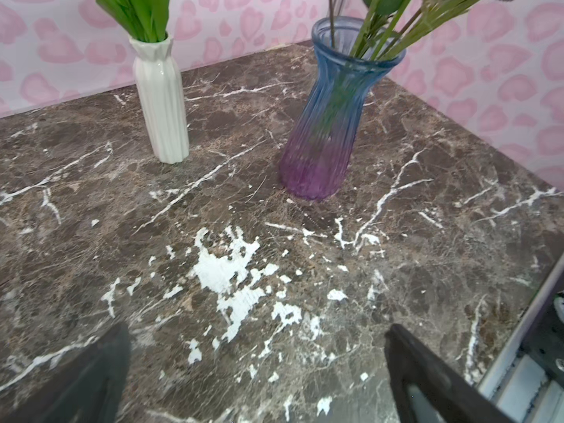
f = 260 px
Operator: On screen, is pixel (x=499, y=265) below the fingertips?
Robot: Nope.
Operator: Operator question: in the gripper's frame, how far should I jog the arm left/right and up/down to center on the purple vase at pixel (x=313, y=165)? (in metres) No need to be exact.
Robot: Right 0.08 meters, then down 0.05 meters.
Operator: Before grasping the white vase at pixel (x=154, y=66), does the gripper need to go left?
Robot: Yep.
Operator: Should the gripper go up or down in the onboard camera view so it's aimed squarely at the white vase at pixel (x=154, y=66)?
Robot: Up.
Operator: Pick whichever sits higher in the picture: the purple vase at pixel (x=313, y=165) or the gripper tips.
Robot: The purple vase at pixel (x=313, y=165).
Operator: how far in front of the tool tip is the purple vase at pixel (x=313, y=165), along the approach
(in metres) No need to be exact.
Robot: 0.28 meters.
